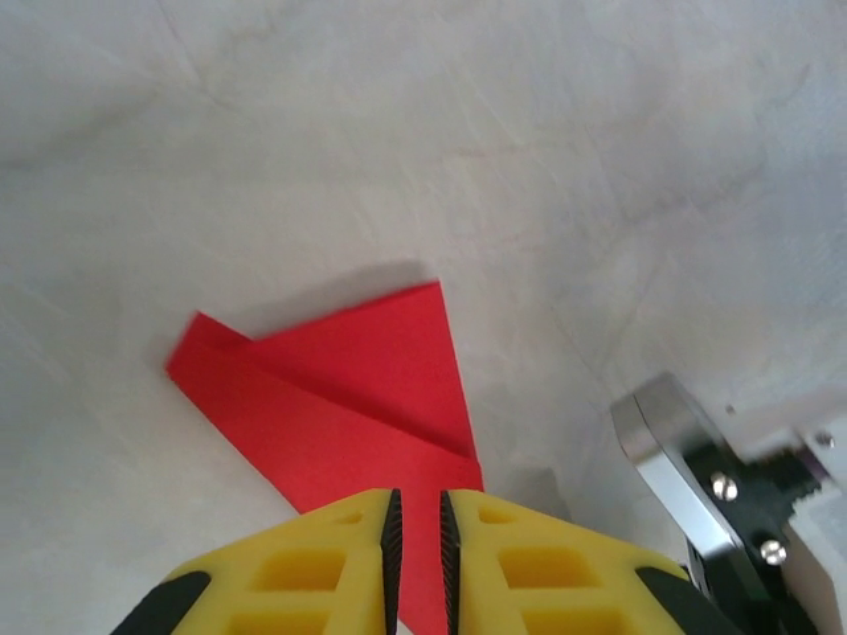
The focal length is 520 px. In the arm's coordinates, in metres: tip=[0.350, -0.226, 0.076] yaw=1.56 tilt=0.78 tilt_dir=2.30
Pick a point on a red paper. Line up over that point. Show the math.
Red paper: at (342, 404)
Going straight down, the gripper lands at: (292, 458)
Error right in the picture: about 0.015 m
Error up in the picture: about 0.014 m
Picture right, in the arm's axes = (cos(yaw), sin(yaw)) = (cos(1.56), sin(1.56)) = (0.011, 1.000)
Picture up, in the arm's axes = (-sin(yaw), cos(yaw)) = (-1.000, 0.011)
Move = error right * picture right + error up * picture up = 0.015 * (0.011, 1.000) + 0.014 * (-1.000, 0.011) = (-0.014, 0.015) m
Target = tip + move = (0.350, -0.226) + (-0.014, 0.015) = (0.336, -0.211) m
Distance to move = sqrt((-0.014)^2 + 0.015^2) = 0.021 m
Lined up already (within 0.02 m)? 0.021 >= 0.02, so no
